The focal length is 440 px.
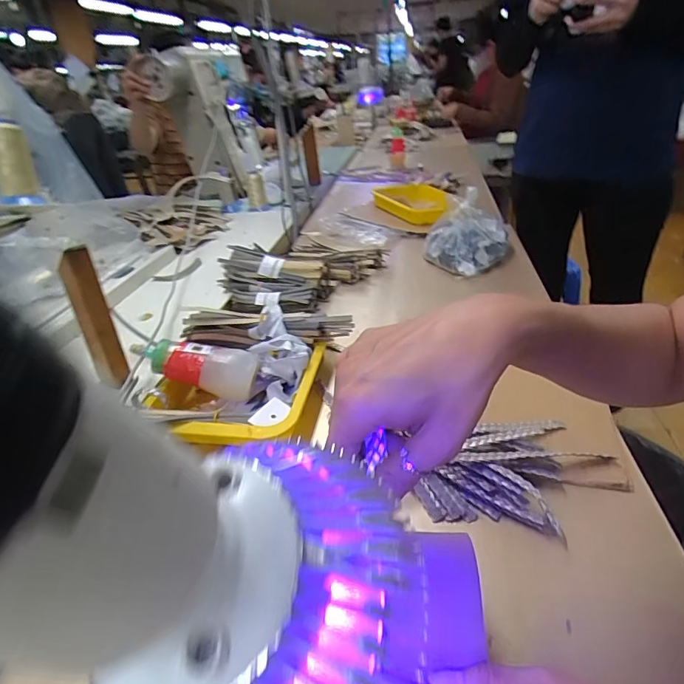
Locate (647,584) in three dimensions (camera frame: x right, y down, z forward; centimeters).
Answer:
(23.9, 18.9, 34.4)

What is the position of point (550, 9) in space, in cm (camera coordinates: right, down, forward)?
(39.8, -63.4, 84.0)

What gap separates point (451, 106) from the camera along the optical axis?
2.407 m

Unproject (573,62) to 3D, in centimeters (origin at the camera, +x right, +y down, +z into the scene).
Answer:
(42.5, -51.4, 80.8)

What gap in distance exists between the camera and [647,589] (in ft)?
1.116

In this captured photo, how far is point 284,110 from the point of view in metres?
1.182

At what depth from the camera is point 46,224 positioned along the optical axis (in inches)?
31.39

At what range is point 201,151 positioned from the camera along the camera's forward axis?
4.280 ft

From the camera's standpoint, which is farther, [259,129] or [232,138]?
[259,129]

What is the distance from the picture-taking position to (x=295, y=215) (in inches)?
44.11

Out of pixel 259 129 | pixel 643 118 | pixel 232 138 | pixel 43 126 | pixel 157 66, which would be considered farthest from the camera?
pixel 259 129

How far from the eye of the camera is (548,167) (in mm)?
959

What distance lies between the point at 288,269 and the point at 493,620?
0.614 m

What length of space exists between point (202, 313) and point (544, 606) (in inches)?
19.33

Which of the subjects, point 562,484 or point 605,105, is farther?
point 605,105

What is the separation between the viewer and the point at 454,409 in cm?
21.5

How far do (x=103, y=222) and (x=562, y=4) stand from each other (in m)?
0.950

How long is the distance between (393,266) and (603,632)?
0.679 meters

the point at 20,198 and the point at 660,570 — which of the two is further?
the point at 20,198

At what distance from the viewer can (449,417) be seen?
0.706ft

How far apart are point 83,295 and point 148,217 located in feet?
1.984

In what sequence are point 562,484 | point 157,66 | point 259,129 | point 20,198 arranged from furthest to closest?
point 259,129 → point 157,66 → point 20,198 → point 562,484

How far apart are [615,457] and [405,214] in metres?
0.757
